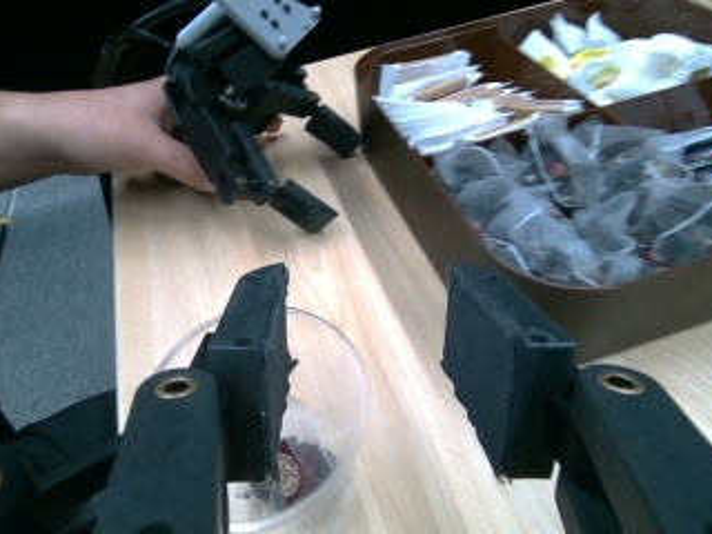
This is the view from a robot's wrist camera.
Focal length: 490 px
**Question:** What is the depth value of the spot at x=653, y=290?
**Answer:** ~210 mm

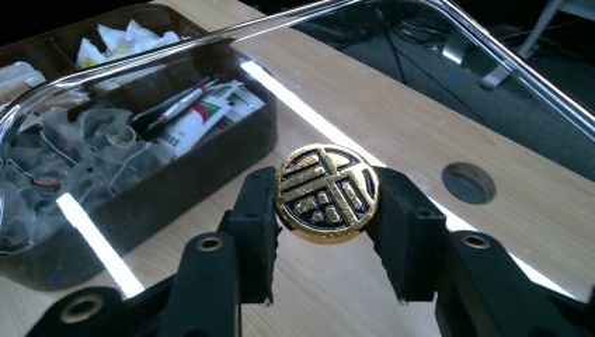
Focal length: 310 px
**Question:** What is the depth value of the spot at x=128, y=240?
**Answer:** ~235 mm

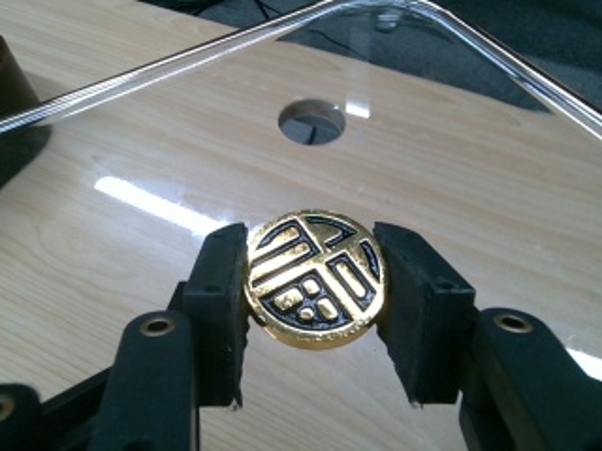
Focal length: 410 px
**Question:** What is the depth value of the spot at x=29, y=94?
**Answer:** ~259 mm

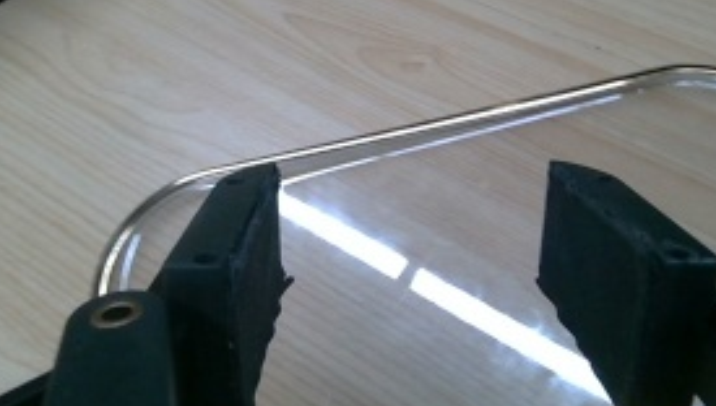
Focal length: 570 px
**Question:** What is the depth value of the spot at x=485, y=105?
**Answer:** ~212 mm

